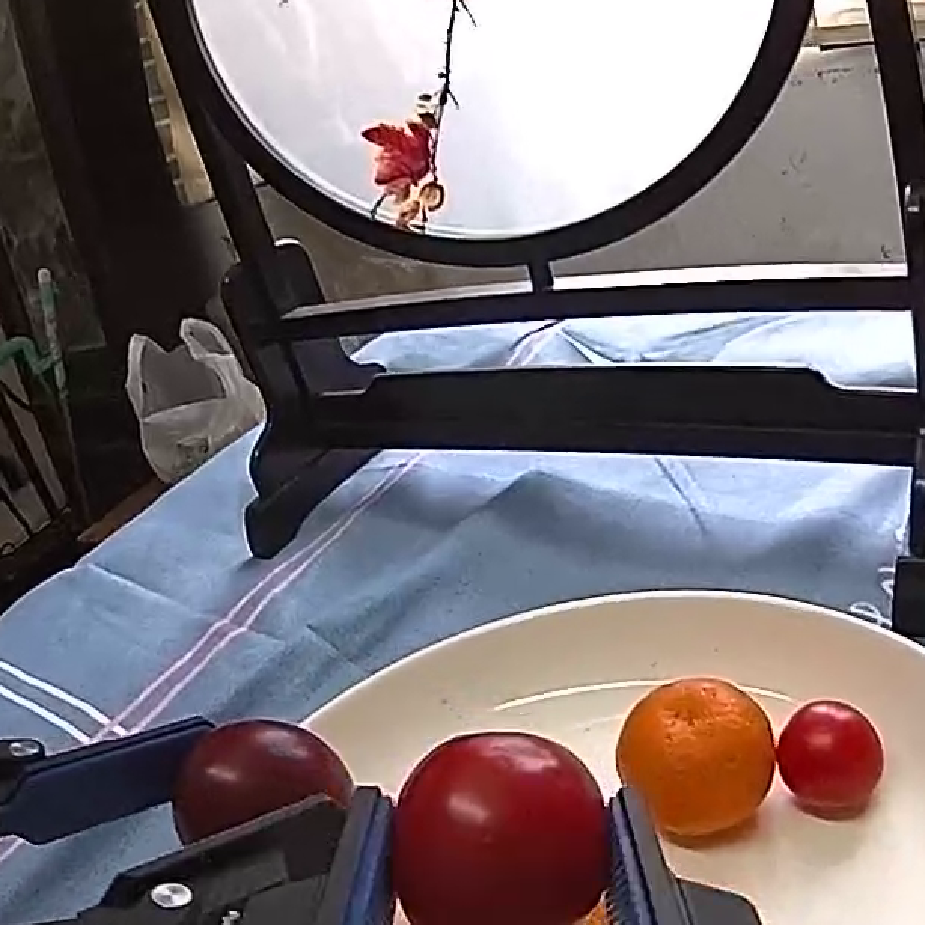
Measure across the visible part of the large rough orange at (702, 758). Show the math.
Actual span ≈ 4.4 cm
Endpoints: (650, 693), (749, 816)
Span in pixels = sqrt((749 - 650)^2 + (816 - 693)^2) = 158 px
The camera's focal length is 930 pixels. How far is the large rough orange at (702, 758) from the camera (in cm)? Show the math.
Depth = focal length * actual span / span in pixels = 930 * 4.4 / 158 = 25.9 cm
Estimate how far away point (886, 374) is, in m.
0.46
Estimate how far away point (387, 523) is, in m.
0.47
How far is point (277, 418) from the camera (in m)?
0.50
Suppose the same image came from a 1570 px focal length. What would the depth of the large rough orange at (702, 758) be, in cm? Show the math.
Depth = focal length * actual span / span in pixels = 1570 * 4.4 / 158 = 43.7 cm
